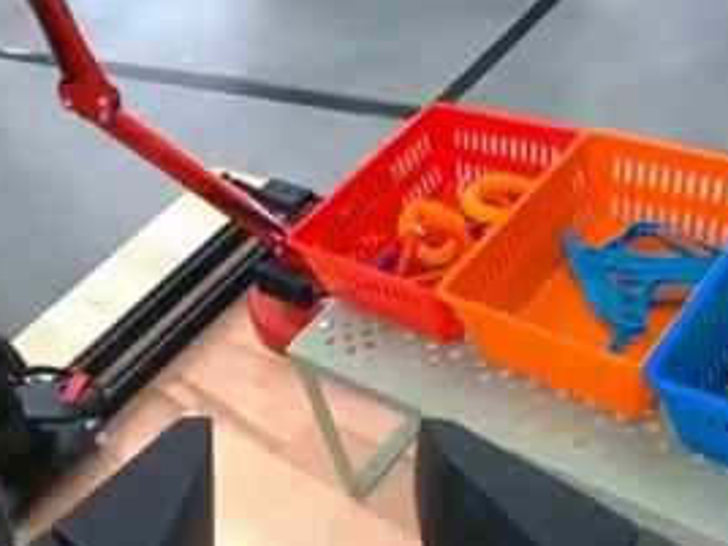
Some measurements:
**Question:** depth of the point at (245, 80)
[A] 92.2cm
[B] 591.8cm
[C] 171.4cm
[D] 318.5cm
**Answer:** [D] 318.5cm

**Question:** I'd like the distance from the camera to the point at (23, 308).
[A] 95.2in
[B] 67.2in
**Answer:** [A] 95.2in

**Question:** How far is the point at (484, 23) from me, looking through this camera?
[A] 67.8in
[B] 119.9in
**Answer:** [B] 119.9in

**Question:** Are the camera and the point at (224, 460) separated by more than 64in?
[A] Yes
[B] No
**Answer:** [B] No

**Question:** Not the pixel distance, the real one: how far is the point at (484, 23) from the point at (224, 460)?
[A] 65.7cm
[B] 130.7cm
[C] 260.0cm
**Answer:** [C] 260.0cm

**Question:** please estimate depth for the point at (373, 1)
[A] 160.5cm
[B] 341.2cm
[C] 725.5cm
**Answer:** [B] 341.2cm

